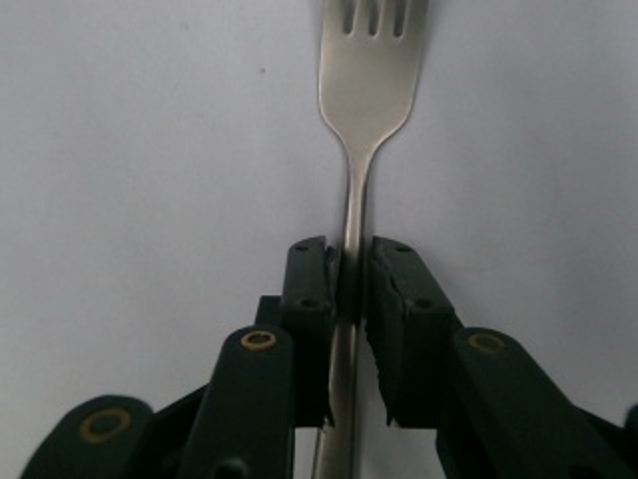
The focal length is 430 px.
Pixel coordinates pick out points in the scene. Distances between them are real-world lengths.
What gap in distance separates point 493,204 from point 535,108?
2.4 centimetres

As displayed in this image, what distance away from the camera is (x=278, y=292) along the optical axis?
0.364ft

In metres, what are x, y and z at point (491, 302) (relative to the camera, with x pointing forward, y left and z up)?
(0.110, -0.043, -0.016)

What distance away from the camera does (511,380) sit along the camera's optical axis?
60mm

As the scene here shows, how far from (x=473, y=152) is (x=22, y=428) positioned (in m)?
0.141

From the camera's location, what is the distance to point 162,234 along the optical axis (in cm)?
11.0

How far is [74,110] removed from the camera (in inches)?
4.20

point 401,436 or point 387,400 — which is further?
point 401,436

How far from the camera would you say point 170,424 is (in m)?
0.059

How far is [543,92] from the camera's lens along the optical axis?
0.340ft

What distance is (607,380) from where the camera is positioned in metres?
0.112

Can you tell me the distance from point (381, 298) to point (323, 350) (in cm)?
1.7

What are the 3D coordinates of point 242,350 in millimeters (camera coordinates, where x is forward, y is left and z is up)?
(65, 12, -17)

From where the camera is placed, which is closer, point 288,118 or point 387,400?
point 387,400

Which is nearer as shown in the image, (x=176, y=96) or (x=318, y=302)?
(x=318, y=302)

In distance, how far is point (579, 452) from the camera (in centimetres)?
4.8

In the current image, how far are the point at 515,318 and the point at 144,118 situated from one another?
10.6cm
